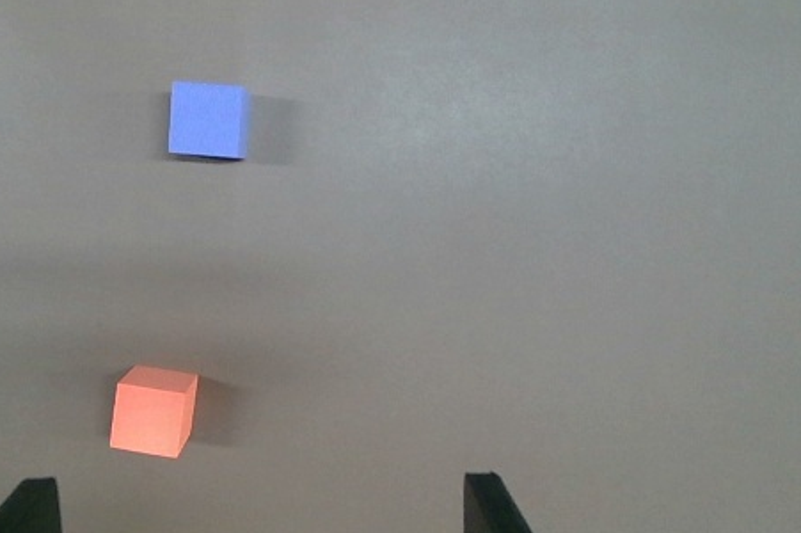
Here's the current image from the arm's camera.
Query: What move in the plane normal to the approach direction makes the tool tip face the purple block located at (210, 121) head-on in inches?
Result: Shift it 2.7 inches to the left and 4.3 inches up.
Query: Is the purple block located at (210, 121) beyond where the jaws end up after a 33 inches advance along their pointing direction?
Result: no
